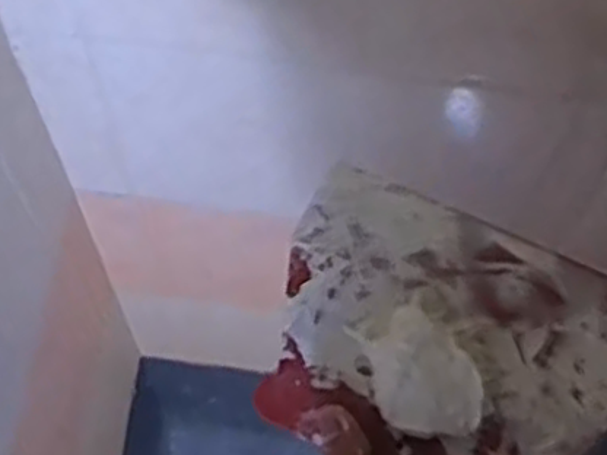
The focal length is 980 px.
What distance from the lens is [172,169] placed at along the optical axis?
0.89 meters

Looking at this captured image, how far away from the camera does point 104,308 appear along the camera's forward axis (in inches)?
45.38

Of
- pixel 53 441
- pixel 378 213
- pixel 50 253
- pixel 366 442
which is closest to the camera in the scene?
pixel 366 442

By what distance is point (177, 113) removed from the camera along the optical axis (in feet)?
2.61

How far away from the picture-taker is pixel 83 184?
0.94m

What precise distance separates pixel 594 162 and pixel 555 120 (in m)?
0.06

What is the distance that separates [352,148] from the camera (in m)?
0.78

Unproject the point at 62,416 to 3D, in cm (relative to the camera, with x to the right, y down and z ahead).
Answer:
(-25.3, 19.8, 100.6)

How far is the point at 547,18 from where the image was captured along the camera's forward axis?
642mm

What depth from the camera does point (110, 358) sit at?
1219 mm

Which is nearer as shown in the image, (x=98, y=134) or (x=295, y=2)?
(x=295, y=2)

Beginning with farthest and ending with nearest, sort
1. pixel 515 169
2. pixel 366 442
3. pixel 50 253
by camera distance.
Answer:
pixel 50 253
pixel 515 169
pixel 366 442

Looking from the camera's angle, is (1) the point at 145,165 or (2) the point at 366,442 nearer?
(2) the point at 366,442

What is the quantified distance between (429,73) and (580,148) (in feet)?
0.44

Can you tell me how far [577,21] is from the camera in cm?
63.9

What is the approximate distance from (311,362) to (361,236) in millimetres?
67

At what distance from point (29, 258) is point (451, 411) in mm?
485

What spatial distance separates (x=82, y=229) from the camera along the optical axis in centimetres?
99.9

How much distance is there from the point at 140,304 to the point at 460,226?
0.92 m

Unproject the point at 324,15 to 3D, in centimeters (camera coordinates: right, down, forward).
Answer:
(1.4, -14.3, 66.6)

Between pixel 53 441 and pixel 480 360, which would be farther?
pixel 53 441

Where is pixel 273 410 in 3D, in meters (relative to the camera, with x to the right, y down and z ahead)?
(-0.014, 0.087, 0.464)

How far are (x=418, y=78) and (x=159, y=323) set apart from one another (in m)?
0.78
